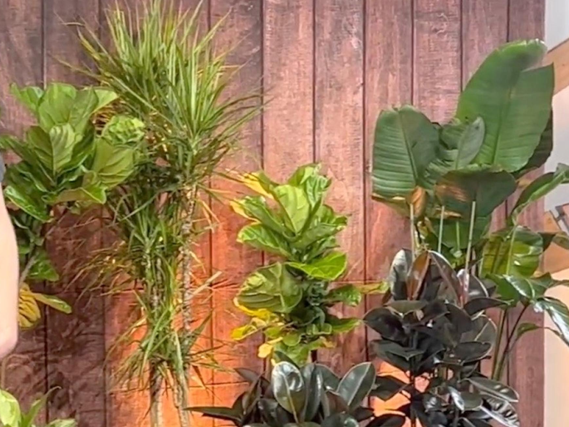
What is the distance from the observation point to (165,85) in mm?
3783

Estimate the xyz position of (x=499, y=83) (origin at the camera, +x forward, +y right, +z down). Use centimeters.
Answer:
(397, 67, -40)

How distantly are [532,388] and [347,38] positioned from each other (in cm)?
139

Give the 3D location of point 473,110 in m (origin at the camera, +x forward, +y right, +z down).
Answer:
(4.02, 0.60, -0.33)

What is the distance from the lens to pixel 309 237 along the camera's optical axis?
3820mm

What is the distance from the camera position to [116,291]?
389 centimetres

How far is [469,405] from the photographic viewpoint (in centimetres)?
365

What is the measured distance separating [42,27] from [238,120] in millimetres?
698

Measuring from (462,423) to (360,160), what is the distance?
1.04 metres

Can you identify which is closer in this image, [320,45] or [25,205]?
[25,205]

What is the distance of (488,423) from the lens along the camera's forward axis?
3.93 metres

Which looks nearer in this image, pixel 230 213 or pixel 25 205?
pixel 25 205

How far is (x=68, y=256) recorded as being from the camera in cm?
399

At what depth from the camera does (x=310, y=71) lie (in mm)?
4301

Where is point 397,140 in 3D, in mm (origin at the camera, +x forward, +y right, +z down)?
(4009, 357, -229)

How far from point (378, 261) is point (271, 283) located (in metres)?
0.64

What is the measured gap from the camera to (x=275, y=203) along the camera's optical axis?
4038 millimetres

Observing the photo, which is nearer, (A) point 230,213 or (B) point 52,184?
(B) point 52,184

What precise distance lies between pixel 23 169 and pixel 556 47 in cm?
209

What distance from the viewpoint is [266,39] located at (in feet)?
14.0

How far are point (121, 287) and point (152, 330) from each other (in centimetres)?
22
